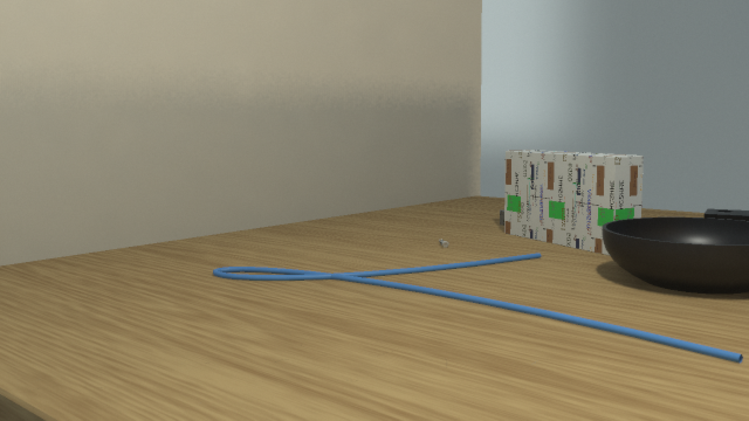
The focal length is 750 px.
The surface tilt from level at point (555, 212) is 90°.
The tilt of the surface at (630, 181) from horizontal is 90°.
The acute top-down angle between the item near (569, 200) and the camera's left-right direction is 62°.
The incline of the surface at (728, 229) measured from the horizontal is 81°.
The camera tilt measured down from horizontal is 7°.
